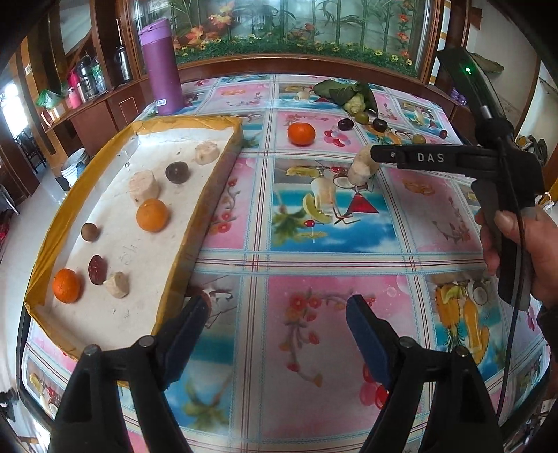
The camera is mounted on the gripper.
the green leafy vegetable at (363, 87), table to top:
60 mm.
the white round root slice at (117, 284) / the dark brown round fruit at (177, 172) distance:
134 mm.
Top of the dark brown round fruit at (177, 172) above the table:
21 mm.
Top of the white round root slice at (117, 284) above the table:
20 mm.
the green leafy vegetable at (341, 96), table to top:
48 mm.
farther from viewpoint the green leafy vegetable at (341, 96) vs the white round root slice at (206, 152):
The green leafy vegetable.
